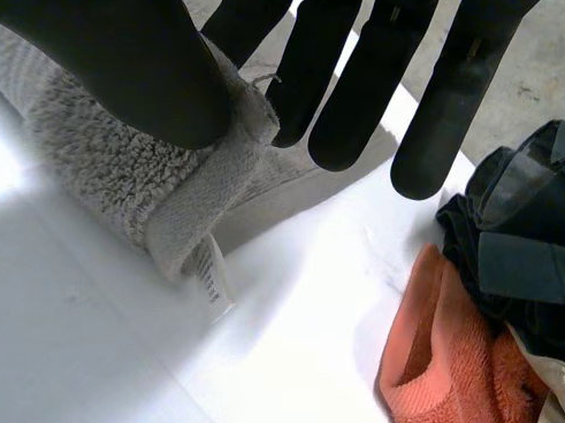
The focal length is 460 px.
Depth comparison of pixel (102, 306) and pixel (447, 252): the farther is pixel (447, 252).
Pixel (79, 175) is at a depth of 0.151 m.
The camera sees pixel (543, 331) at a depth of 0.220 m.
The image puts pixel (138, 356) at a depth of 0.156 m.
